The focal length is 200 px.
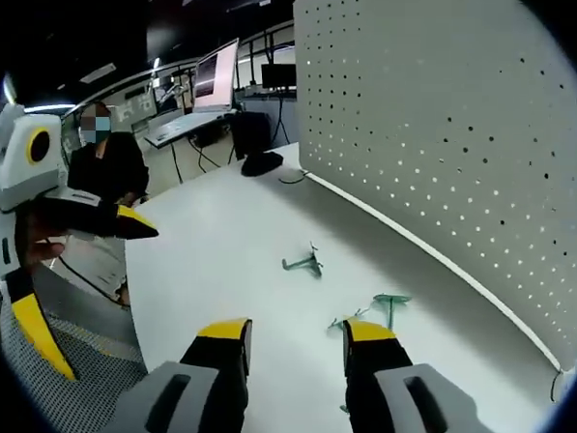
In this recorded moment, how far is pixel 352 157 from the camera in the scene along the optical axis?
11.74 inches

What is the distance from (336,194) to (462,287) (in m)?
0.261

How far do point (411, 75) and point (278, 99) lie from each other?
2.202 meters

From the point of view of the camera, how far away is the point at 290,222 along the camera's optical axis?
0.307 m

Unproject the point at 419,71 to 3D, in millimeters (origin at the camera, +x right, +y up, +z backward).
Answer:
(143, 164, -148)

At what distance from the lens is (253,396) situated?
0.125 meters

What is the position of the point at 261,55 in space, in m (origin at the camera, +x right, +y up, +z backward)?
(-0.678, 3.922, -3.803)

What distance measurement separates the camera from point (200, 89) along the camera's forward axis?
2.098 feet

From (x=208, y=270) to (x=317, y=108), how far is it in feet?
0.988

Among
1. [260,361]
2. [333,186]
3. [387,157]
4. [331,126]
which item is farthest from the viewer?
[333,186]

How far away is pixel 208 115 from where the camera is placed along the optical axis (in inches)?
22.78

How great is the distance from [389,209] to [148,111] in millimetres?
6531

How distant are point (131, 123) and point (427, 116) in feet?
21.625

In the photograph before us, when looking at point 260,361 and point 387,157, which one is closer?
point 260,361

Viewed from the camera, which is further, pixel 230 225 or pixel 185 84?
pixel 185 84

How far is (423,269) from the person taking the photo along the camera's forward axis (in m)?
0.217

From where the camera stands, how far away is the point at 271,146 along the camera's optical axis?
2.405m

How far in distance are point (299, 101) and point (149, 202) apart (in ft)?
1.271

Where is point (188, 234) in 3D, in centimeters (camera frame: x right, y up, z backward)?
(-15.9, -2.7, -29.8)

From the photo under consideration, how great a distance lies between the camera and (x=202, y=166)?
2.450 meters

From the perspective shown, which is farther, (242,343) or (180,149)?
(180,149)

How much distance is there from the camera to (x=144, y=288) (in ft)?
0.709

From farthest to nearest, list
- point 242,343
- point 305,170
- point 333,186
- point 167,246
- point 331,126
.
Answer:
point 305,170 > point 333,186 > point 331,126 > point 167,246 > point 242,343
